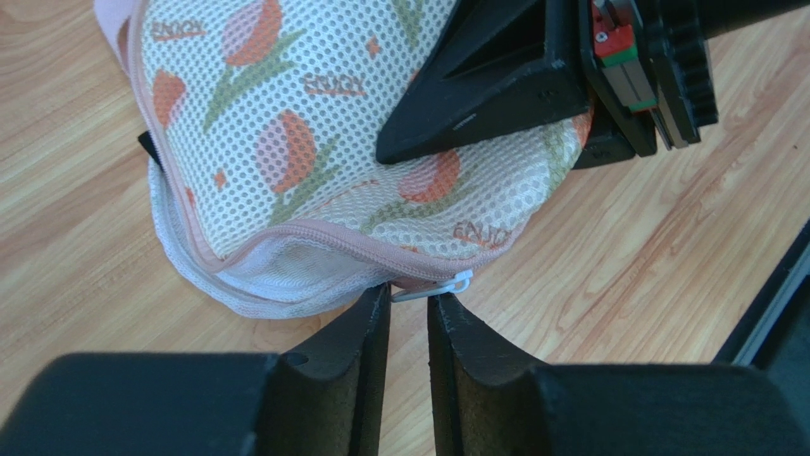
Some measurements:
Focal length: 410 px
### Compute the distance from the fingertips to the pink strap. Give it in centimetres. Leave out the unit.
18.6

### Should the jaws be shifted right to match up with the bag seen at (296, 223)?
nope

